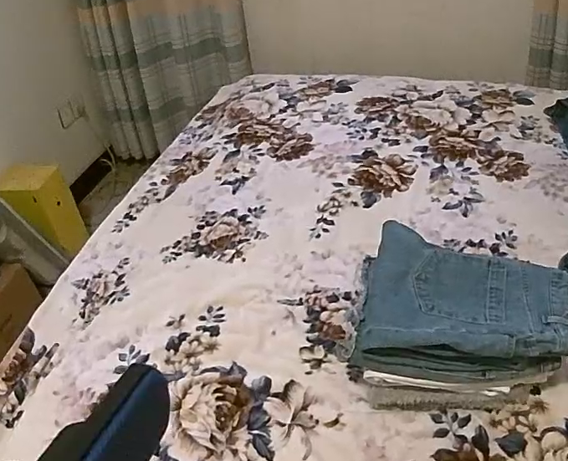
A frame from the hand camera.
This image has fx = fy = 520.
1. Tell me whether pixel column 200, row 355 is closer to the camera than the floral bed at column 290, row 253.
Yes
2. For pixel column 324, row 280 and pixel column 43, row 434, whose distance to the camera is larger? Answer in a sentence.
Between pixel column 324, row 280 and pixel column 43, row 434, the object deeper in the scene is pixel column 324, row 280.
3. Now find how far the floral bed at column 290, row 253 is from pixel column 187, row 345. Roughly is fine. Answer in a sentence.
Taking depth into account, pixel column 187, row 345 and the floral bed at column 290, row 253 are 0.29 metres apart.
4. Tell me how far into the scene pixel column 411, row 270 sits, measured from the camera. Roughly is fine. Answer in a sentence.
The distance from the camera to pixel column 411, row 270 is 0.74 metres.
5. Looking at this photo, what's the depth of pixel column 187, row 345? Roughly is fine. Answer in a sentence.
Seen from the camera, pixel column 187, row 345 lies at a depth of 0.90 metres.
6. Give the depth of pixel column 171, row 172 relative to the camera. Roughly is fine. Answer in a sentence.
The image puts pixel column 171, row 172 at a depth of 1.38 metres.
7. distance pixel column 6, row 84 and pixel column 324, row 280
Roughly is fine. Answer in a sentence.
The vector from pixel column 6, row 84 to pixel column 324, row 280 has a length of 1.57 metres.
8. Length of the straight line joining pixel column 43, row 434 and pixel column 171, row 172? Roughly is fine. Answer in a sentence.
As the crow flies, pixel column 43, row 434 to pixel column 171, row 172 is 0.79 metres.
